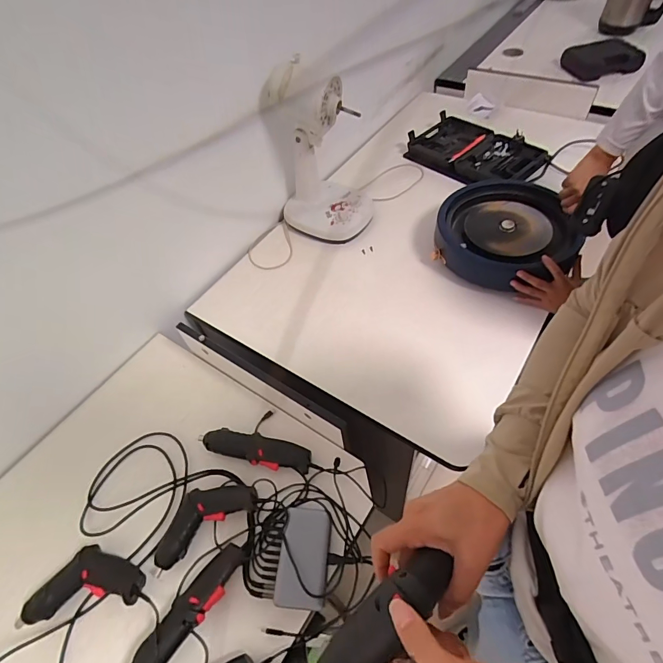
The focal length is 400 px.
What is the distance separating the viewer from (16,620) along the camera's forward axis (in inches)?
23.18

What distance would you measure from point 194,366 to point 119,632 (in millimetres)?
459

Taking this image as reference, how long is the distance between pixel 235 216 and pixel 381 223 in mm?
431

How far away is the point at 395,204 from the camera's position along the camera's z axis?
112.2 centimetres

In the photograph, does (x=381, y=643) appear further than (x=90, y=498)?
No

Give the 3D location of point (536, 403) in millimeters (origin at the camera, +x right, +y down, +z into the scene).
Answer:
(190, 66, 367)

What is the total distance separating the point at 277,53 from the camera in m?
0.815

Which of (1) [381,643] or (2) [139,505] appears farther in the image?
(2) [139,505]

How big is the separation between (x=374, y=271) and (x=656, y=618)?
81.5 centimetres

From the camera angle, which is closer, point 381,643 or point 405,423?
point 381,643

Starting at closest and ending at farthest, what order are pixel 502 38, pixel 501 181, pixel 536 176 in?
pixel 501 181 → pixel 536 176 → pixel 502 38

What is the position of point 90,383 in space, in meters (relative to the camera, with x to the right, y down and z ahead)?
(-0.570, 0.123, 0.938)

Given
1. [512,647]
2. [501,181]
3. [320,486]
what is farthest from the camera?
[501,181]

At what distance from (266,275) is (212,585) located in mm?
657

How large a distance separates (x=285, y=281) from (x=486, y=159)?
0.712 meters

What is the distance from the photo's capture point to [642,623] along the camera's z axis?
20.1 cm

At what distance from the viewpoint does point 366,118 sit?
4.317 feet

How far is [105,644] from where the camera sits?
574 mm

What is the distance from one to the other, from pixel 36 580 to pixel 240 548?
1.125ft

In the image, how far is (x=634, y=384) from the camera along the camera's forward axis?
220 mm

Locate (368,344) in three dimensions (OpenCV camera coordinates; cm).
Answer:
(7.9, 2.7, 84.1)

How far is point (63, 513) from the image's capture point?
694mm

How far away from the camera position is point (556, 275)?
2.584 feet
